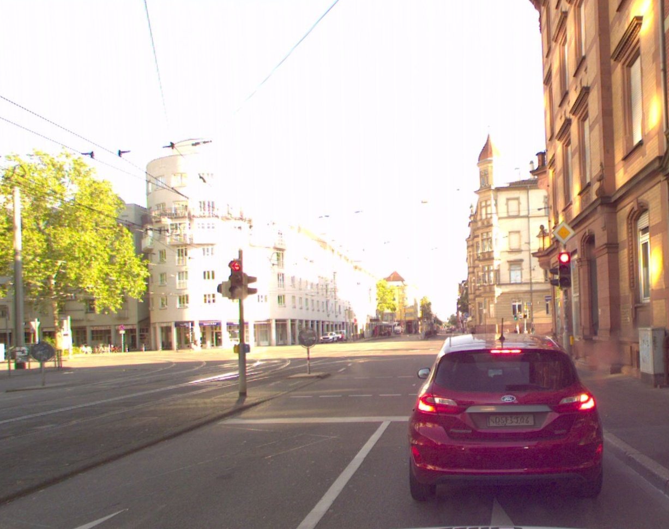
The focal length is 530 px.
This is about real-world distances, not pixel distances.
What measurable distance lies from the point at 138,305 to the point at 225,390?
68.0 meters

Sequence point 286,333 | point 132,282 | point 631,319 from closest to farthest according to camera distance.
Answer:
point 631,319, point 132,282, point 286,333

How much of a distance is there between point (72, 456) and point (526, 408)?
553 cm

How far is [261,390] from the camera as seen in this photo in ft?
45.6

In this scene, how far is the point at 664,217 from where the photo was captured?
10050 millimetres

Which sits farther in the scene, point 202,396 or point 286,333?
point 286,333

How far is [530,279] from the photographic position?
5889 centimetres

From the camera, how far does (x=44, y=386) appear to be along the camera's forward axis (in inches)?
747

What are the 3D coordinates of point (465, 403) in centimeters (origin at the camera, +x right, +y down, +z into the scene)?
(103, 108, 401)

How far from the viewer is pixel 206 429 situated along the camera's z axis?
878cm

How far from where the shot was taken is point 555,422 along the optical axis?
3870mm

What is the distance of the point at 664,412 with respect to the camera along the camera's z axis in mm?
7040

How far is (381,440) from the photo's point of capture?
7.16 meters

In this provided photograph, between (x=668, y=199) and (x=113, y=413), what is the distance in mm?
11707

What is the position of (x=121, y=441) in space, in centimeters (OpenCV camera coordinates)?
(-273, 238, 786)

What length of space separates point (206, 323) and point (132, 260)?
33.3ft

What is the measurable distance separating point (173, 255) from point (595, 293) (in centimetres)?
6052

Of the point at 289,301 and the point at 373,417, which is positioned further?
the point at 289,301

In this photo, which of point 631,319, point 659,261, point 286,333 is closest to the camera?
point 659,261

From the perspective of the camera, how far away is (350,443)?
710 centimetres

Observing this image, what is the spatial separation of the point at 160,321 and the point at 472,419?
231 ft

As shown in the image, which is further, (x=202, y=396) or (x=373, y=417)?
(x=202, y=396)

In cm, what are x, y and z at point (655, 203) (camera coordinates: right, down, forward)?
(703, -142, 1056)
